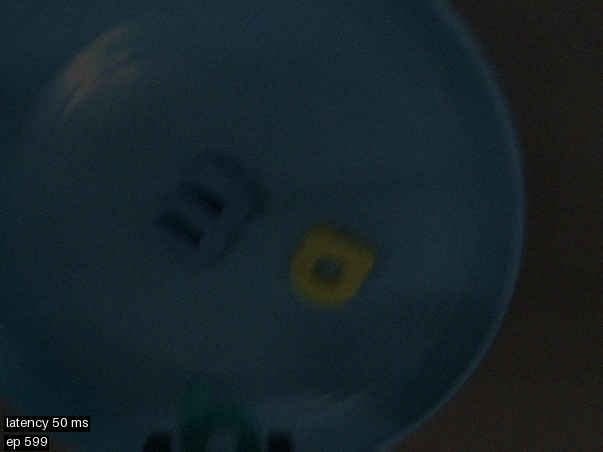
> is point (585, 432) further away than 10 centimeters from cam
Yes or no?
Yes
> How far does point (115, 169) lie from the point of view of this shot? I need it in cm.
17.0 centimeters
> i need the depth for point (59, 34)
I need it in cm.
15.3 centimeters
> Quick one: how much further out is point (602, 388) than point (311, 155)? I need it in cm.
3.3 centimeters
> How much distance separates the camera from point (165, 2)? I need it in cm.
15.1 centimeters
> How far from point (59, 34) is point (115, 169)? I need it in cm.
4.2 centimeters
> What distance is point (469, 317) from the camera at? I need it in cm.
17.2 centimeters
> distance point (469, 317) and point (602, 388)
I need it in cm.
7.0 centimeters
